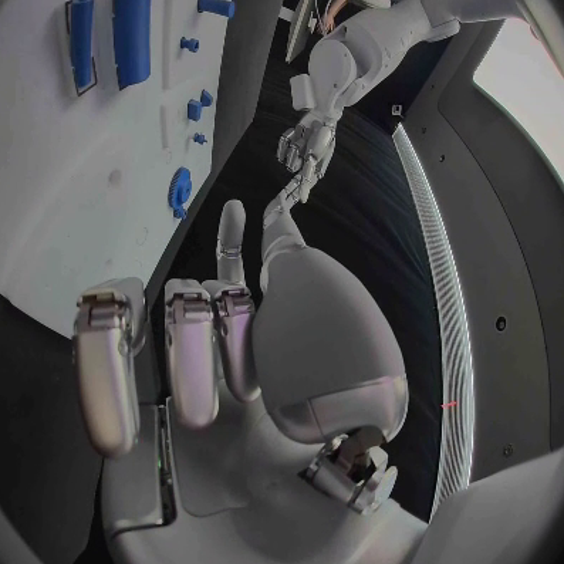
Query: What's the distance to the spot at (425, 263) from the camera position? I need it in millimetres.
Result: 1387
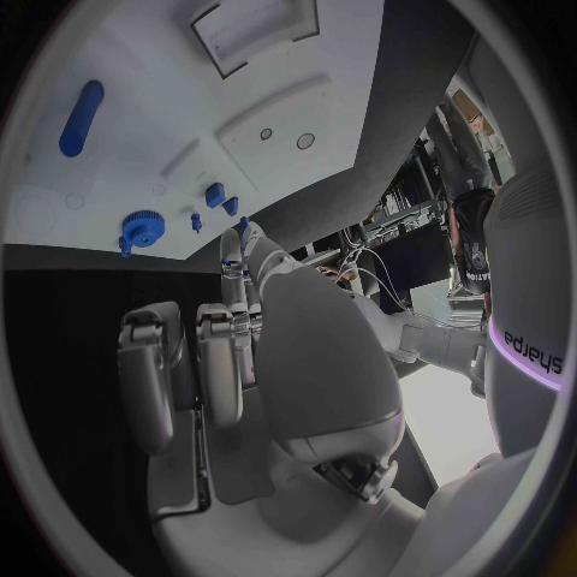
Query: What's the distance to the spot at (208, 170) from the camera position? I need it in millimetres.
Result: 148
